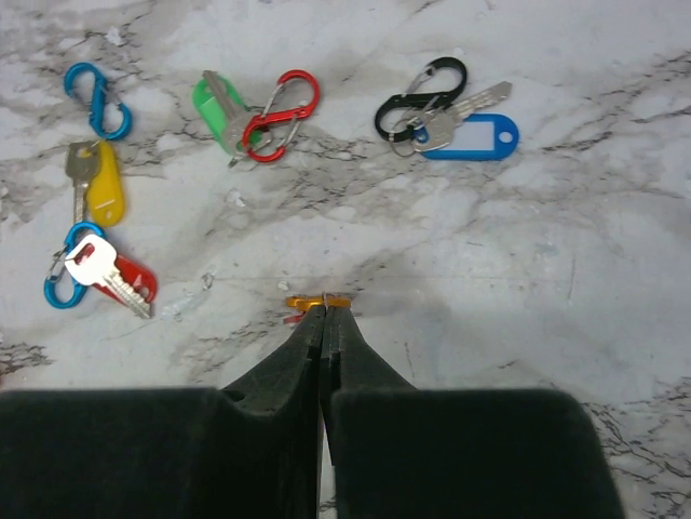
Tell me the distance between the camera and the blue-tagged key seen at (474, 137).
Approximately 201 millimeters
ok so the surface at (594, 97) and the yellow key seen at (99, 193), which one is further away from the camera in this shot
The yellow key seen at (99, 193)
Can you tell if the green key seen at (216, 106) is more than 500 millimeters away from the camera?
Nope
